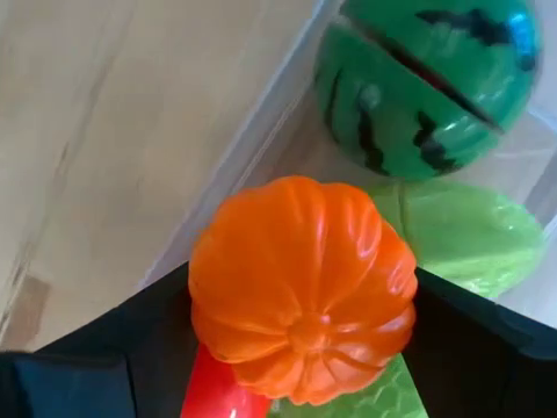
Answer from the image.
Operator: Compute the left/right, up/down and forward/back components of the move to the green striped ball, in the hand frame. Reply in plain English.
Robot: Along the gripper's own axes, the green striped ball is offset from the fingertips by 1.3in right, 2.1in up and 0.3in forward.
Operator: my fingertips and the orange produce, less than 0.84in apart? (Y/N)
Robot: N.
